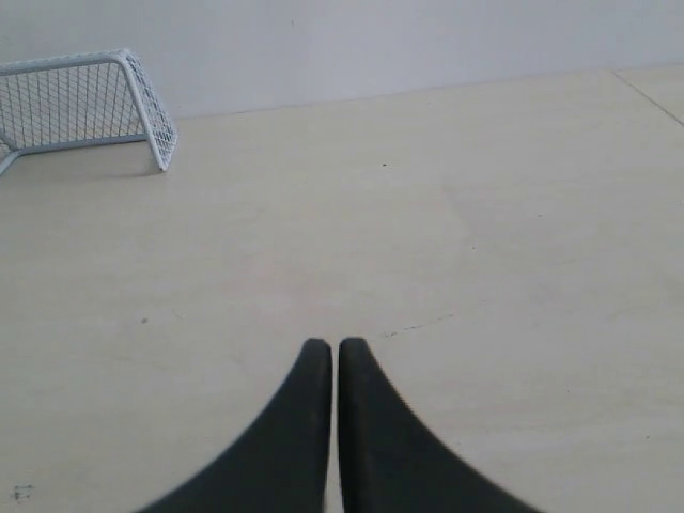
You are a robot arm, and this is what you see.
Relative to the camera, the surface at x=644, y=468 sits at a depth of twenty-six centimetres.
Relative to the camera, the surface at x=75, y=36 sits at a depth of sixty centimetres.
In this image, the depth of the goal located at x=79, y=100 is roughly sixty-two centimetres.
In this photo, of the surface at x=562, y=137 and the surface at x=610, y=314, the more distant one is the surface at x=562, y=137.
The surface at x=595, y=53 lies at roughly sixty-five centimetres from the camera.
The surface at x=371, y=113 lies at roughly sixty-three centimetres from the camera.
